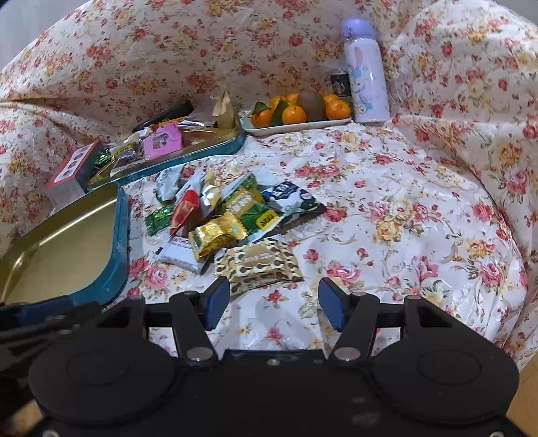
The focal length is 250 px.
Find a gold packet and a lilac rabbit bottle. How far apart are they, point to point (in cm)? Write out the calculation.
Gold packet: at (221, 231), depth ≈ 21.6 cm
Lilac rabbit bottle: at (361, 49), depth ≈ 32.7 cm
Gap across the image ≈ 35.0 cm
Depth gap = 32.7 - 21.6 = 11.1 cm
Distance = √(gap across the image² + depth gap²) = √(35.0² + 11.1²) = 36.7 cm
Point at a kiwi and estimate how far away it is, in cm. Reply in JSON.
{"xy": [311, 101], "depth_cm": 39.4}
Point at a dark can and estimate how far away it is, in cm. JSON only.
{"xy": [340, 85], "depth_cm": 41.4}
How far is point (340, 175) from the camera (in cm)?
29.2
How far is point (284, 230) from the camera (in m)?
0.239
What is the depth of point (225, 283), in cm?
12.2
